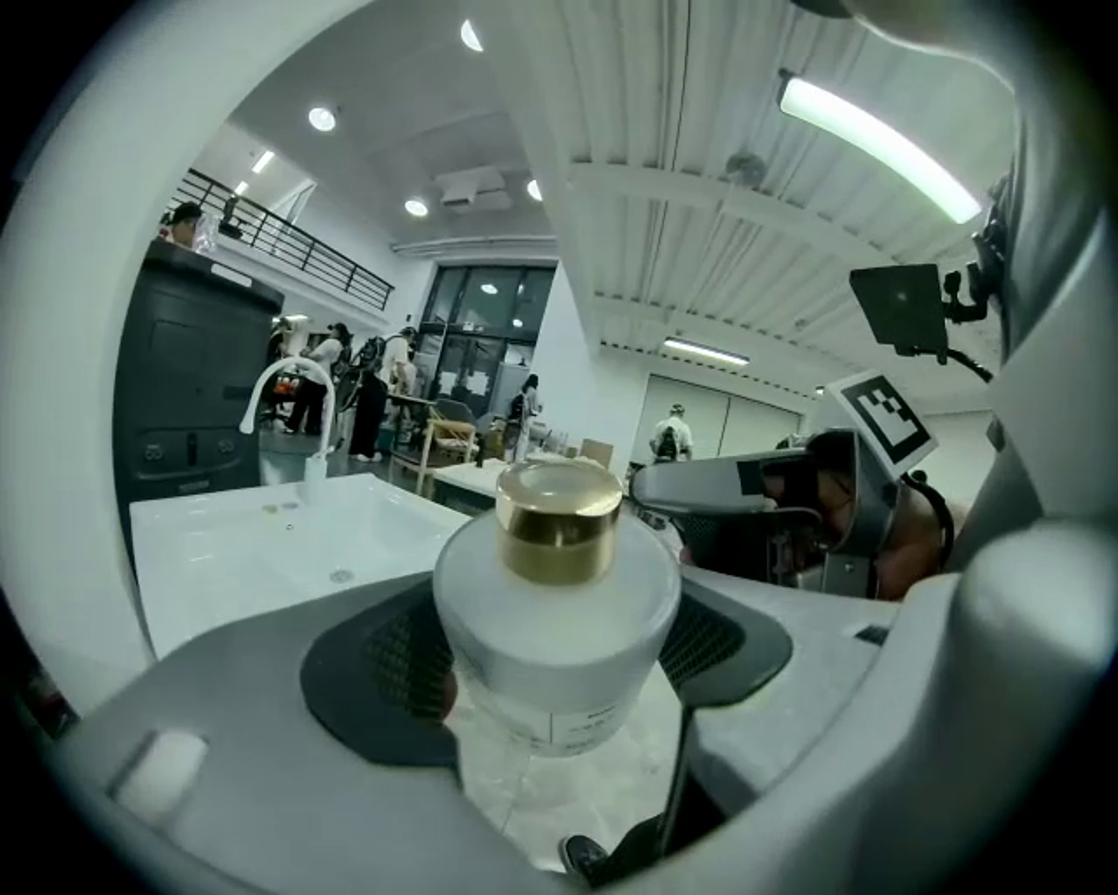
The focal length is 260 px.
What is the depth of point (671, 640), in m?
0.09
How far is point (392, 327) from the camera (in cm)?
530.7
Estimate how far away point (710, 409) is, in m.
4.62
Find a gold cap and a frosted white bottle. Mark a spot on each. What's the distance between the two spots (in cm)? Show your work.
Gold cap: at (556, 507), depth: about 6.7 cm
Frosted white bottle: at (556, 595), depth: about 7.1 cm
Gap across the image: about 2.8 cm
Depth gap = 7.1 - 6.7 = 0.4 cm
Distance = sqrt(gap across the image^2 + depth gap^2) = sqrt(2.8^2 + 0.4^2) = 2.8 cm
